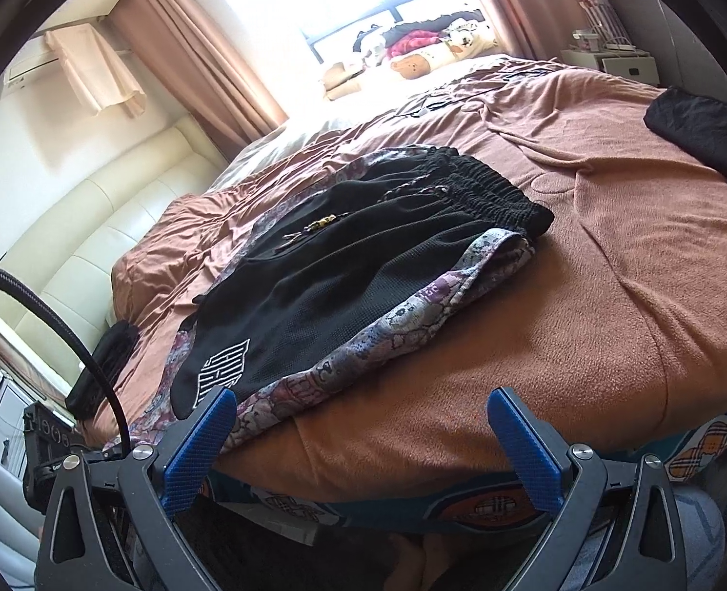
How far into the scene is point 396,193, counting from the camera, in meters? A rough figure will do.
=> ~0.30 meters
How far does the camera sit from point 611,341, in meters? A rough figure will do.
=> ~0.12 meters
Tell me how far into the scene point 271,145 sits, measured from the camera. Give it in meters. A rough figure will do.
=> ~1.09 meters
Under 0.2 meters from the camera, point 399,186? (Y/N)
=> N
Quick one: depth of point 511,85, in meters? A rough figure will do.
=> ~0.45 meters
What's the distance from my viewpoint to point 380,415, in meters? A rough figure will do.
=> ~0.16 meters
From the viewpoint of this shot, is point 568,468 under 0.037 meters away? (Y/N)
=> N
